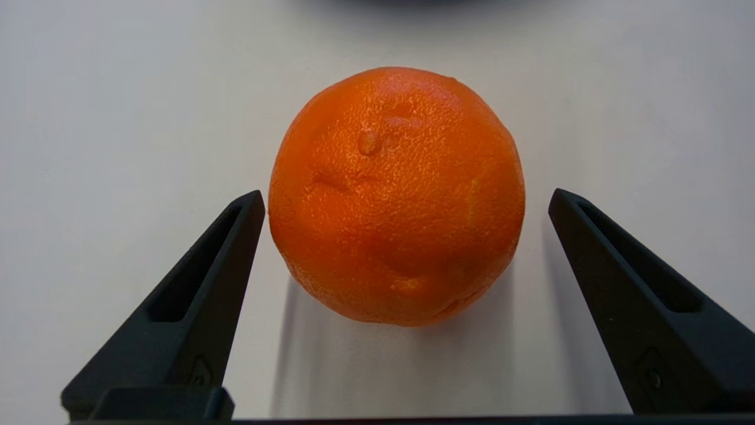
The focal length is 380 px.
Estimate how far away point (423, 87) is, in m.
0.094
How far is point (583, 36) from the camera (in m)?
0.172
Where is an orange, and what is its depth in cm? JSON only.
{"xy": [397, 196], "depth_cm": 8.3}
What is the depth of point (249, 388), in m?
0.145
